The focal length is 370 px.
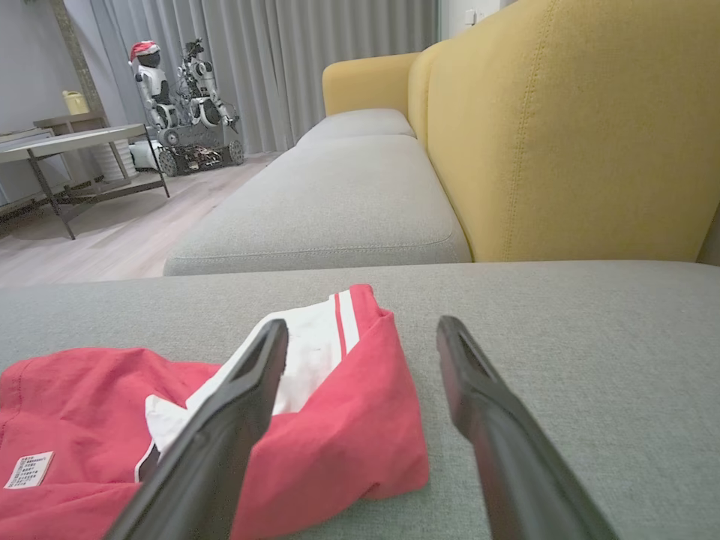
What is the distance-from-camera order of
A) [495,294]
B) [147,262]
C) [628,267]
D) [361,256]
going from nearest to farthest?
[495,294]
[628,267]
[361,256]
[147,262]

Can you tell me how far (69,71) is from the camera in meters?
3.020

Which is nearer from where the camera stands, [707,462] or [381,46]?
[707,462]

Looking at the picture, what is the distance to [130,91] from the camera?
11.730ft

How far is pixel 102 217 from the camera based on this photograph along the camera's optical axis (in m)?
2.213

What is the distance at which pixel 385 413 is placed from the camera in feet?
0.618

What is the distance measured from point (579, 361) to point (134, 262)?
168.0 cm

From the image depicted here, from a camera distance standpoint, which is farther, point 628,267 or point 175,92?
point 175,92

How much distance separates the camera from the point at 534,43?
0.464 meters

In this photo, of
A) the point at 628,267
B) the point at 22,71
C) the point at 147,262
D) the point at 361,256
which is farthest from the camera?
the point at 22,71

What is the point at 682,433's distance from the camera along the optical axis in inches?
8.30

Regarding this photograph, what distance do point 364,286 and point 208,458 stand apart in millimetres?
216

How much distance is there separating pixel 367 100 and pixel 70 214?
211.4cm

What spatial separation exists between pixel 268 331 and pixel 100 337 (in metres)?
0.347

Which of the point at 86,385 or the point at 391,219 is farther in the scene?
the point at 391,219

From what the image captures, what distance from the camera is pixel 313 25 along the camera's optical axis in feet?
10.893

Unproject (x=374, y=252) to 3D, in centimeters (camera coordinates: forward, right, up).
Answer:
(61.5, 2.4, 2.8)

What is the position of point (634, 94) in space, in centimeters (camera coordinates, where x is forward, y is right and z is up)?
(43.9, 31.9, 20.5)

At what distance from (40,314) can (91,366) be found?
0.229 meters

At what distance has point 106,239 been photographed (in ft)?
6.038

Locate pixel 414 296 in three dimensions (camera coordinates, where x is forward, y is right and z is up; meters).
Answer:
(0.373, 0.055, -0.027)

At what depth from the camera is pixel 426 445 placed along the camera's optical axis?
217mm

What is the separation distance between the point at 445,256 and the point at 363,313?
0.399 m
